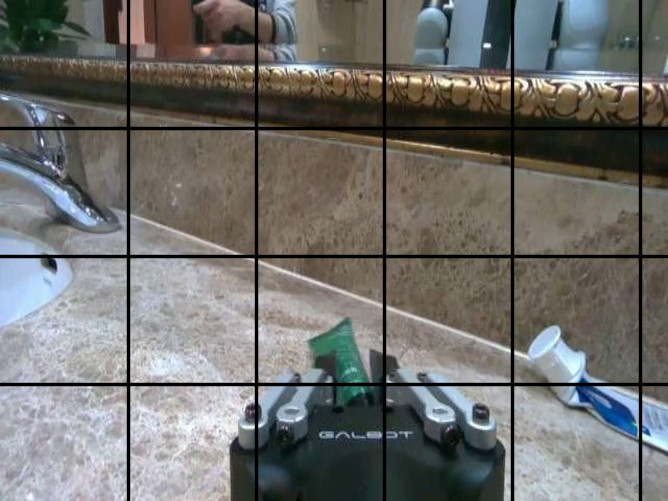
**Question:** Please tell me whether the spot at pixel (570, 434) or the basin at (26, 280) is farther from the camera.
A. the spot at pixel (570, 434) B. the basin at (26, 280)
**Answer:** B. the basin at (26, 280)

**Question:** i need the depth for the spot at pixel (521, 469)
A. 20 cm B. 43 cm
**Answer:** A. 20 cm

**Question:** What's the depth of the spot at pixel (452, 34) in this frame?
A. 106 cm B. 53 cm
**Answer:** A. 106 cm

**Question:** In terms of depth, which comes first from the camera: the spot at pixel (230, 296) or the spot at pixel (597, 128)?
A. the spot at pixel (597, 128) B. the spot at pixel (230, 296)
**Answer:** A. the spot at pixel (597, 128)

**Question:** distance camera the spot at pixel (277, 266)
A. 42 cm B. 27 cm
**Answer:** A. 42 cm

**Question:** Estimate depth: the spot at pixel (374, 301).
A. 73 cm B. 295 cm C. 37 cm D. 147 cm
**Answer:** C. 37 cm

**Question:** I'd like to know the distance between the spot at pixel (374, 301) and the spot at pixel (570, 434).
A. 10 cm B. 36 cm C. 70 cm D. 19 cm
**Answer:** D. 19 cm

